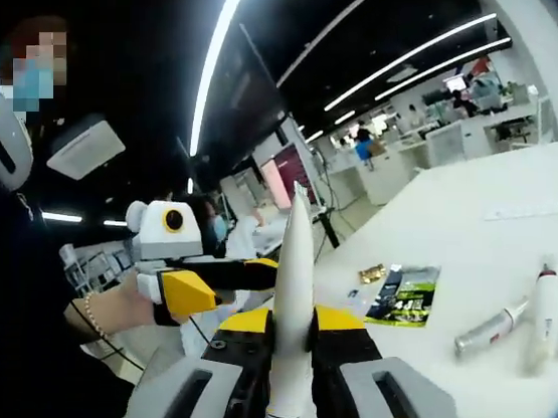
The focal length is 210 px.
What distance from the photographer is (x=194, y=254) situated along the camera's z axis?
0.223 meters

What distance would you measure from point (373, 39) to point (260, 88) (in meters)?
3.838

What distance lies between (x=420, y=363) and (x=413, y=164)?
2549 mm

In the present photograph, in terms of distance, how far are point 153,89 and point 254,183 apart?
3.614 m

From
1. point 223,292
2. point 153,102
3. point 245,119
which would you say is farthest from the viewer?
point 153,102

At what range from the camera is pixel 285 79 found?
11.382 feet

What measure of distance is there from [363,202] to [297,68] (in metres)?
2.744

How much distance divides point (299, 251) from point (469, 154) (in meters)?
2.215

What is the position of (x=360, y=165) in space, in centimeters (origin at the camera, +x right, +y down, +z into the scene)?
(118.8, -64.4, 290.3)

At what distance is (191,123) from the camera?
3.302 metres

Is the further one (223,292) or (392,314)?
(392,314)

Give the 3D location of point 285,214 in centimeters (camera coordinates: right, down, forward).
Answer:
(2.6, 2.4, 91.7)

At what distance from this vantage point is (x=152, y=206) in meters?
0.196

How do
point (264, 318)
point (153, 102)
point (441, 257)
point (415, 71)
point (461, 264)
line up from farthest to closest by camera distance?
point (415, 71) > point (153, 102) > point (441, 257) > point (461, 264) > point (264, 318)

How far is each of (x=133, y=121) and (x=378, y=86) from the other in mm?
5731

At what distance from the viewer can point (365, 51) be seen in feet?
9.952

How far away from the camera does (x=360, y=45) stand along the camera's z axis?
2.794m

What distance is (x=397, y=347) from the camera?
22.5cm

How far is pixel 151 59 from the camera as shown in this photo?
157.3cm

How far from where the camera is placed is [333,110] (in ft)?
17.527

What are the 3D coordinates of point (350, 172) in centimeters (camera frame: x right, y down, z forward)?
(132.5, -68.6, 375.7)

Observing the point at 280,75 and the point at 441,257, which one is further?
the point at 280,75

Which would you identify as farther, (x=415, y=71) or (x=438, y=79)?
(x=415, y=71)
